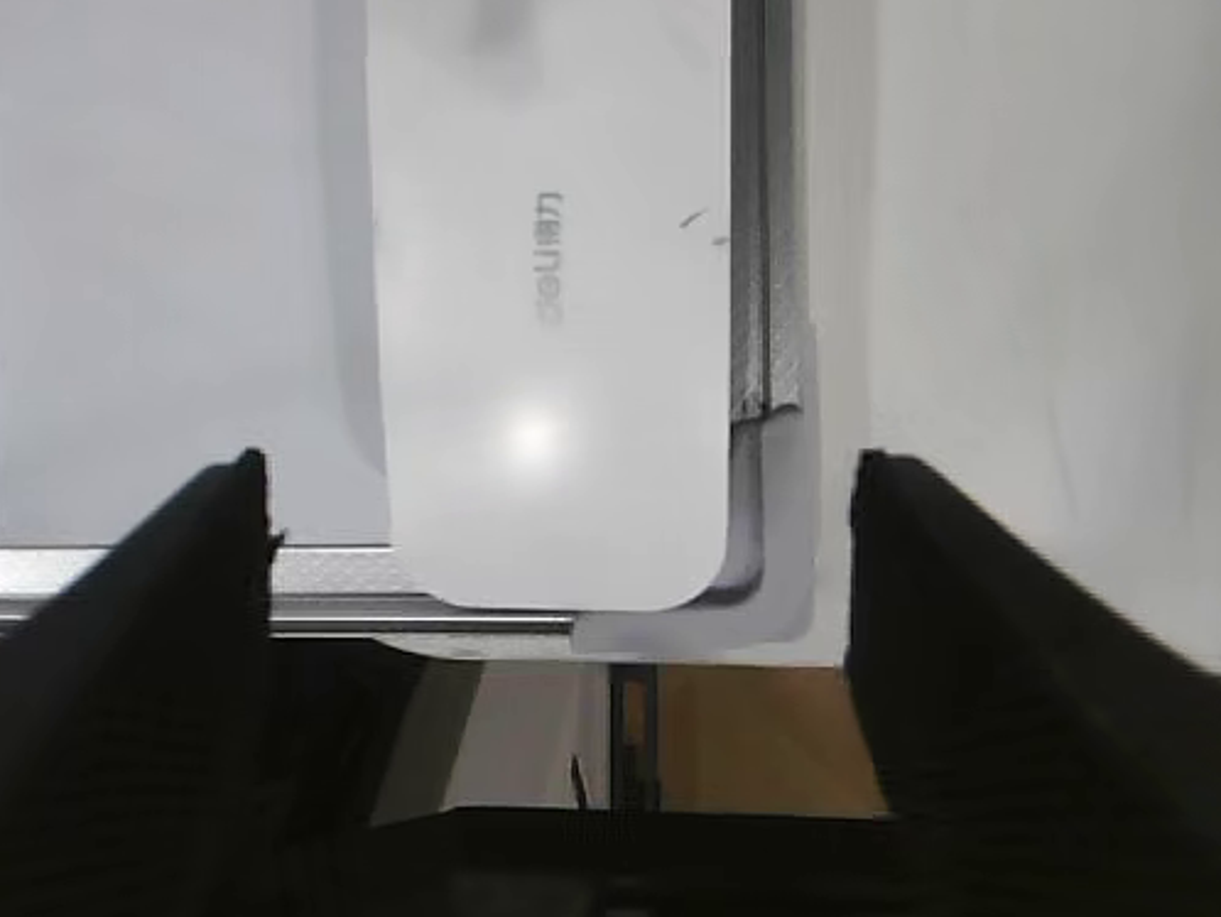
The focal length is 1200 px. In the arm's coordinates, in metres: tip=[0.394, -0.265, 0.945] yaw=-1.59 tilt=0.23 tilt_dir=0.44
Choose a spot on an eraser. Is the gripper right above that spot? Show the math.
Eraser: pixel (547, 236)
Spot straight below the gripper: (598, 318)
Offset right in the image: about -0.009 m
Offset up in the image: about 0.015 m
Image right, in the arm's axes = (cos(yaw), sin(yaw)) = (cos(-1.59), sin(-1.59)) = (-0.019, -1.000)
Image up, in the arm's axes = (-sin(yaw), cos(yaw)) = (1.000, -0.019)
Move = offset right * image right + offset up * image up = -0.009 * (-0.019, -1.000) + 0.015 * (1.000, -0.019) = (0.015, 0.009) m
New position = tip + move = (0.394, -0.265) + (0.015, 0.009) = (0.409, -0.256) m
Distance to move = sqrt(0.015^2 + 0.009^2) = 0.017 m
Lined up (within 0.02 m)? 0.017 < 0.02, so yes
